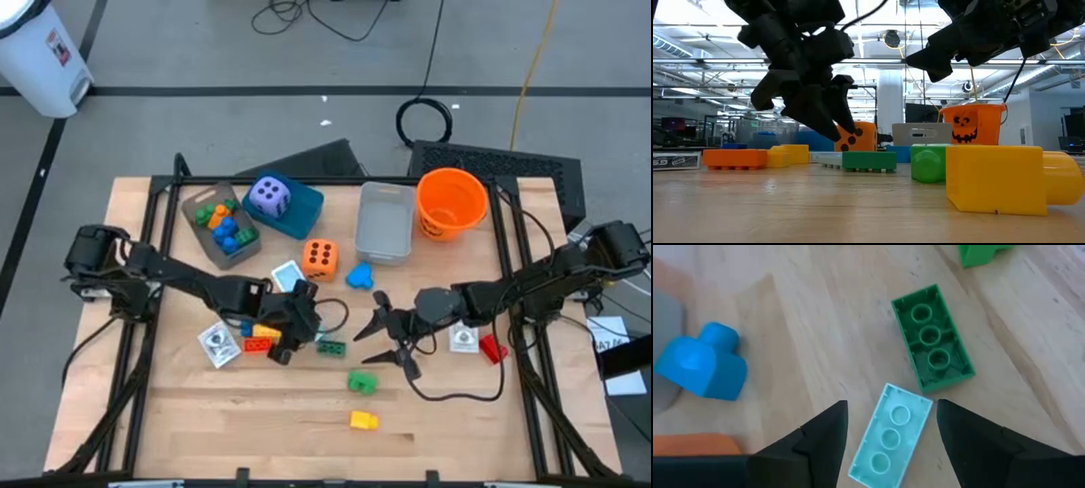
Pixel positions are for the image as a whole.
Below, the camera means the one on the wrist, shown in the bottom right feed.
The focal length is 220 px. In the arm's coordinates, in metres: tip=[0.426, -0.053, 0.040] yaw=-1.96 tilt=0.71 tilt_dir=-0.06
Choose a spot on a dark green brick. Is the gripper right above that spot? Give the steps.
Dark green brick: at (933, 336)
Going straight down, the gripper lands at: (899, 413)
Gap right in the picture: about 0.025 m
Gap up in the picture: about 0.047 m
Picture right, in the arm's axes = (cos(yaw), sin(yaw)) = (cos(-1.96), sin(-1.96)) = (-0.379, -0.925)
Picture up, in the arm's axes = (-sin(yaw), cos(yaw)) = (0.925, -0.379)
Move = gap right * picture right + gap up * picture up = 0.025 * (-0.379, -0.925) + 0.047 * (0.925, -0.379) = (0.034, -0.041) m
Target = tip + move = (0.426, -0.053) + (0.034, -0.041) = (0.460, -0.094) m
Length of the move = sqrt(0.034^2 + (-0.041)^2) = 0.053 m
Lined up (within 0.02 m)? 0.053 >= 0.02, so no
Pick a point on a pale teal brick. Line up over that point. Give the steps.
Pale teal brick: at (891, 439)
Going straight down, the gripper lands at: (899, 413)
Gap right in the picture: about -0.007 m
Gap up in the picture: about -0.016 m
Picture right, in the arm's axes = (cos(yaw), sin(yaw)) = (cos(-1.96), sin(-1.96)) = (-0.379, -0.925)
Picture up, in the arm's axes = (-sin(yaw), cos(yaw)) = (0.925, -0.379)
Move = gap right * picture right + gap up * picture up = -0.007 * (-0.379, -0.925) + (-0.016) * (0.925, -0.379) = (-0.012, 0.013) m
Target = tip + move = (0.426, -0.053) + (-0.012, 0.013) = (0.414, -0.040) m
Length of the move = sqrt((-0.012)^2 + 0.013^2) = 0.018 m
Lined up to begin with (within 0.02 m)? 0.018 < 0.02, so yes
